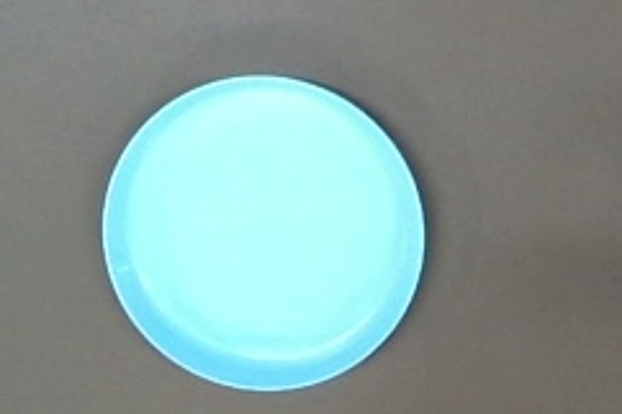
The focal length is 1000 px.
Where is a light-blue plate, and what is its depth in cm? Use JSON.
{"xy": [260, 201], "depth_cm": 58.8}
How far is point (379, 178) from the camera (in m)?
0.583
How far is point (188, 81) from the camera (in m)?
0.582
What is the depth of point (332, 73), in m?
0.581
